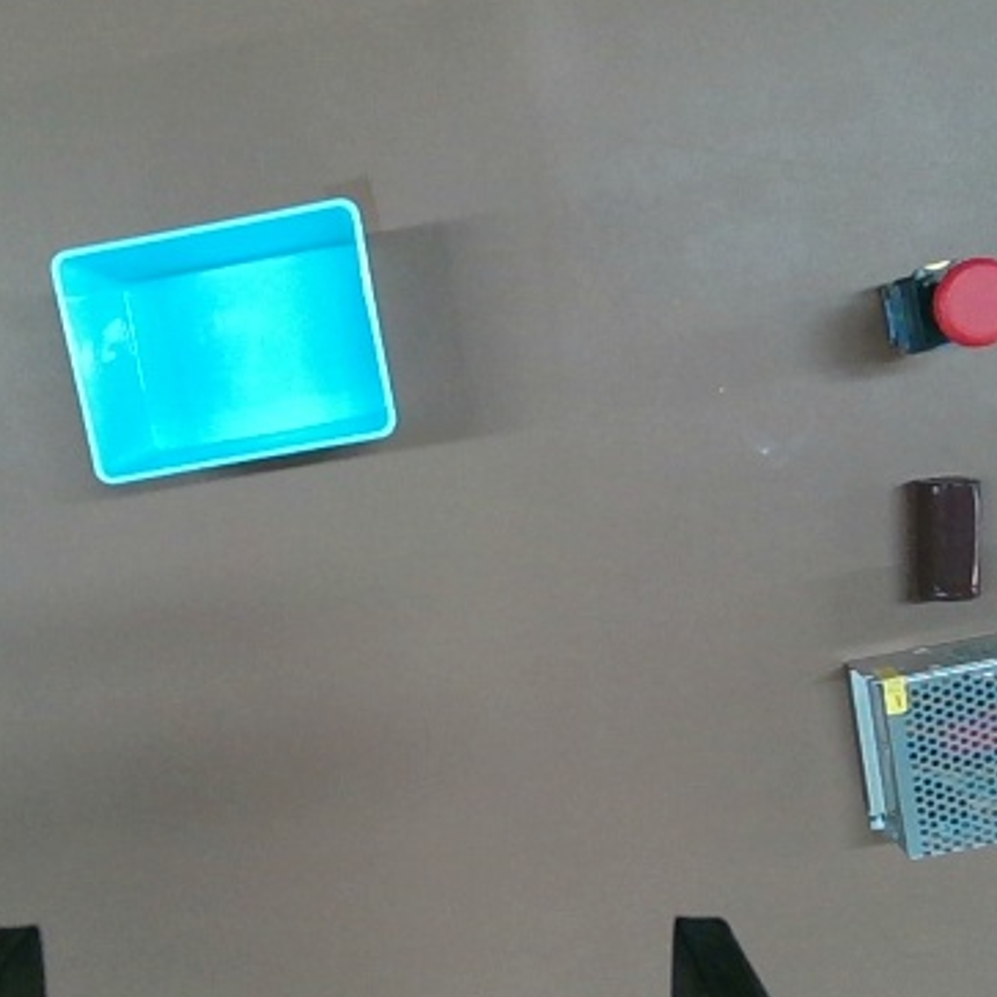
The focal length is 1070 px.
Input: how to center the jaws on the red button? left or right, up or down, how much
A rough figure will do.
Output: Move the gripper 25 centimeters to the right and 14 centimeters up.
